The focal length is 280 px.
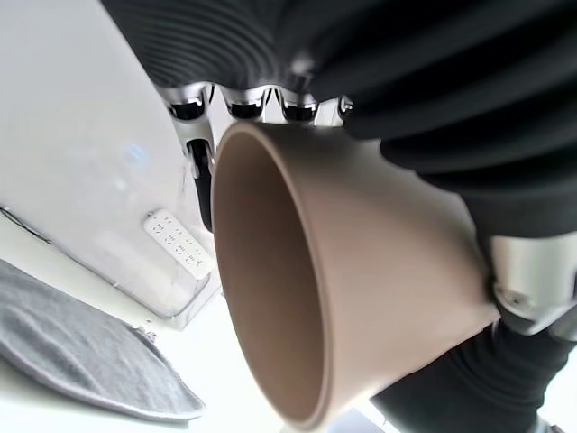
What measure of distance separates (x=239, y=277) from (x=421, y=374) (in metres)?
0.103

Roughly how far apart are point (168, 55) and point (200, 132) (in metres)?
0.051

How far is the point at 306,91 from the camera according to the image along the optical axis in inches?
3.44

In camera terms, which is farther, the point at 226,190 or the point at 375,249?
the point at 226,190

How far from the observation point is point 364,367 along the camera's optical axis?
68mm

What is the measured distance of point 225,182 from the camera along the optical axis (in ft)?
0.396

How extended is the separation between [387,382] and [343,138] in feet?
0.226

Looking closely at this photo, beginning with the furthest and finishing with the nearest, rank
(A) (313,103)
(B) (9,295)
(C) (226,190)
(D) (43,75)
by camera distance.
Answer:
(D) (43,75) > (B) (9,295) > (C) (226,190) > (A) (313,103)

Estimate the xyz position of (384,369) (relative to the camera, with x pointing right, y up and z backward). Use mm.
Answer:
(23, -35, -72)

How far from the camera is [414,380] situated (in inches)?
5.58

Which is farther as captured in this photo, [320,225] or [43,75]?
[43,75]

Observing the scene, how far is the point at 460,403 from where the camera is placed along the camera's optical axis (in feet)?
0.418

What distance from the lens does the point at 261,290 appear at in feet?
0.462

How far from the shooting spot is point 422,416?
0.139 metres

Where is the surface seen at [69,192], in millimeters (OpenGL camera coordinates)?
(-466, 83, -590)

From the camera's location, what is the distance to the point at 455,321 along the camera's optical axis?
8.0 cm

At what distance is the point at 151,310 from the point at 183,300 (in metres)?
0.080

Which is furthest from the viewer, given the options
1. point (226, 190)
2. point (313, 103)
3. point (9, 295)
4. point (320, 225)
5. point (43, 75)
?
point (43, 75)

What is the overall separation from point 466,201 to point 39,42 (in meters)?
0.774

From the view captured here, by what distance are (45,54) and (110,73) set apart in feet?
0.356

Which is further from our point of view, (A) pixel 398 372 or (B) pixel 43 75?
(B) pixel 43 75

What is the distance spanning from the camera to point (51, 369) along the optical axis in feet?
0.721

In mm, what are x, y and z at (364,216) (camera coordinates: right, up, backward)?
(18, 4, -70)
